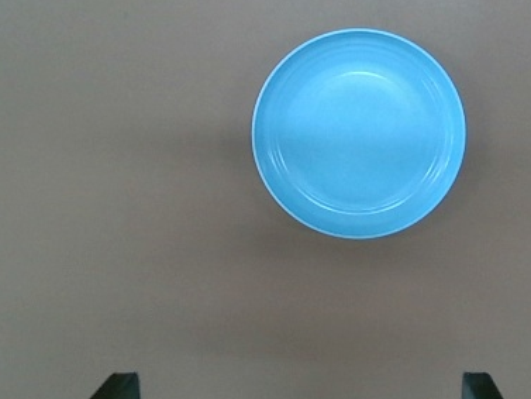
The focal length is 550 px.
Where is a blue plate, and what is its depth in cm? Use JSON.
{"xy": [358, 129], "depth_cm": 52.1}
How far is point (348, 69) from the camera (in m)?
0.506
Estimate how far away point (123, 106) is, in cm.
52.3
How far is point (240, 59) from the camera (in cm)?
51.0
